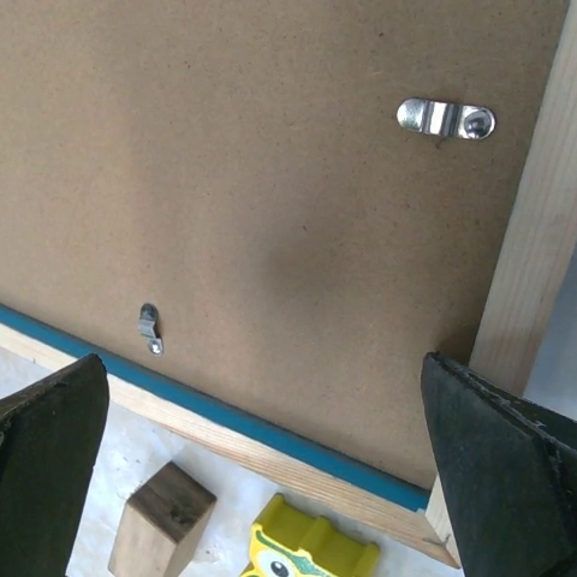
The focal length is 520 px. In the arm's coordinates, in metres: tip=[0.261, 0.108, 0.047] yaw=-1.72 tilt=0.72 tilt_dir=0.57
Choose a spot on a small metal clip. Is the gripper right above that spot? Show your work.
Small metal clip: at (429, 117)
Going straight down, the gripper lands at: (310, 328)
Gap right in the picture ≈ 0.033 m
Gap up in the picture ≈ 0.068 m
Picture right, in the arm's axes = (cos(yaw), sin(yaw)) = (cos(-1.72), sin(-1.72)) = (-0.149, -0.989)
Picture up, in the arm's axes = (-sin(yaw), cos(yaw)) = (0.989, -0.149)
Move = gap right · picture right + gap up · picture up = 0.033 · (-0.149, -0.989) + 0.068 · (0.989, -0.149) = (0.062, -0.043) m
Target = tip + move = (0.261, 0.108) + (0.062, -0.043) = (0.323, 0.065) m
Distance to move = √(0.062² + (-0.043)²) = 0.075 m
Lined up (within 0.02 m)? 0.075 ≥ 0.02, so no
